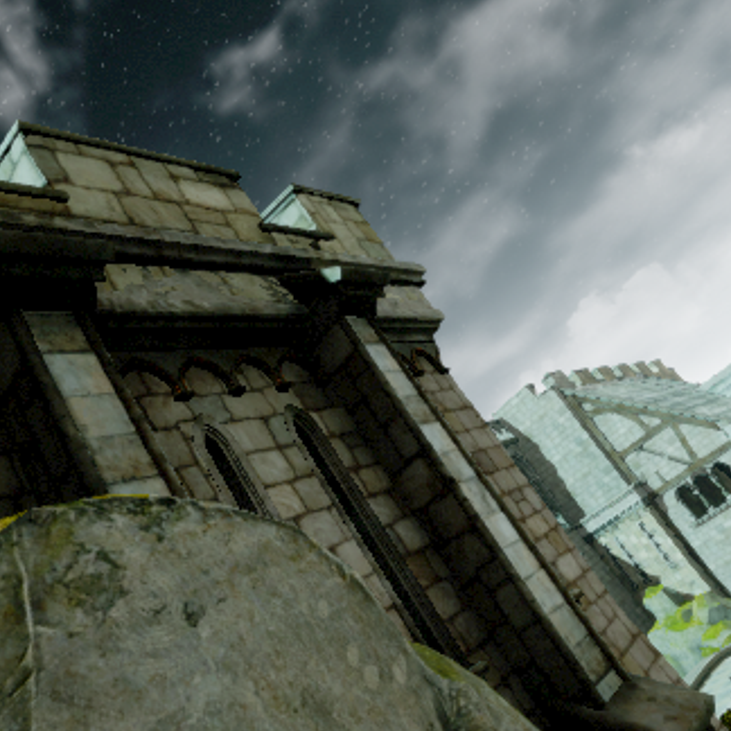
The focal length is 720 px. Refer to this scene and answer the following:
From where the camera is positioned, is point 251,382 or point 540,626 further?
point 251,382

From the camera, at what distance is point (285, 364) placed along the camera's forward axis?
646 cm

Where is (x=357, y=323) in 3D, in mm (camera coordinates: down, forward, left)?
(-377, 6824, 76)

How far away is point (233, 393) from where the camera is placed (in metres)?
5.69

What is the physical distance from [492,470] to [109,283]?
4269 millimetres

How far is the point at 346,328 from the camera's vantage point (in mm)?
6601

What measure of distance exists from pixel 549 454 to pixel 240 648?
3638 cm

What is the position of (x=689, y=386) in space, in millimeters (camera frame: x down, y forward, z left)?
(1440, 45186, -20142)

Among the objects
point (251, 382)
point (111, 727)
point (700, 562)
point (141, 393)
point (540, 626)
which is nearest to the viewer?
point (111, 727)

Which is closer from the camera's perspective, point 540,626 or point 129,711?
point 129,711

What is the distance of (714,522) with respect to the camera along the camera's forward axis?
3295cm

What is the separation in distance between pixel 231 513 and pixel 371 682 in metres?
0.76

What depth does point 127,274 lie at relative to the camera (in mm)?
5543

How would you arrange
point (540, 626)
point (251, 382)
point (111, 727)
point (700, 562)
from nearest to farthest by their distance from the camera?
point (111, 727) < point (540, 626) < point (251, 382) < point (700, 562)

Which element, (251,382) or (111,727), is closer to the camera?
(111,727)

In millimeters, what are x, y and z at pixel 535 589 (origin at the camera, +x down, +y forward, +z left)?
(1819, 5742, -1372)

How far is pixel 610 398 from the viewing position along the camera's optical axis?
116 feet

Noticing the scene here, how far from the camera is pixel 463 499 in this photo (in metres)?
5.91

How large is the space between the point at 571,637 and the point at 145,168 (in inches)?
218

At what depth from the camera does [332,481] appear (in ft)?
19.5

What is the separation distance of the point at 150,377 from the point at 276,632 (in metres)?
3.32

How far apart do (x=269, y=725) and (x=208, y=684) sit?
0.22m

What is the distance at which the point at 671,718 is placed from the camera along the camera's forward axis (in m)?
5.10
